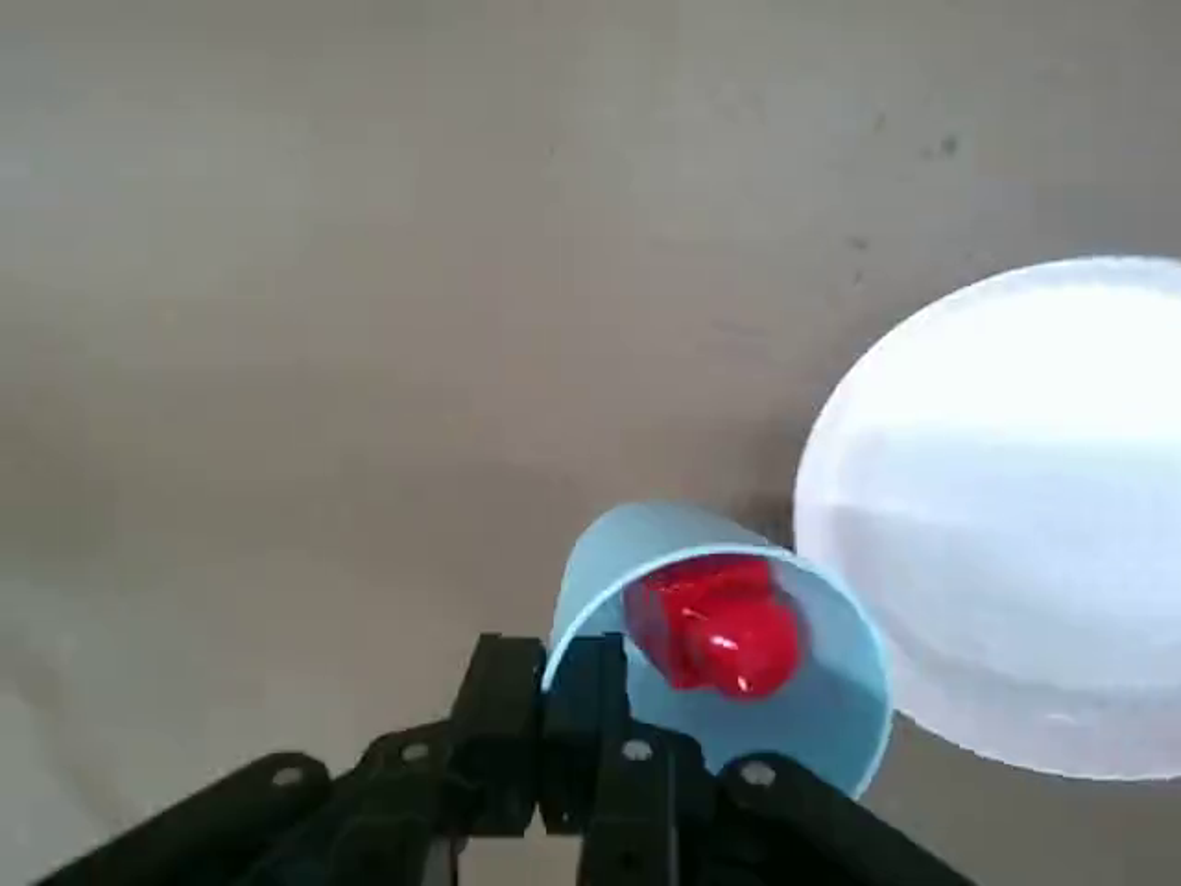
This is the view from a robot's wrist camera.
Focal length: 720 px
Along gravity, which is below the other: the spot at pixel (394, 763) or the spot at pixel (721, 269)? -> the spot at pixel (721, 269)
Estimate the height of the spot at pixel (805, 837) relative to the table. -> approximately 8.4 inches
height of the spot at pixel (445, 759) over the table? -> approximately 8.6 inches
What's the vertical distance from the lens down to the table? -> approximately 11.4 inches
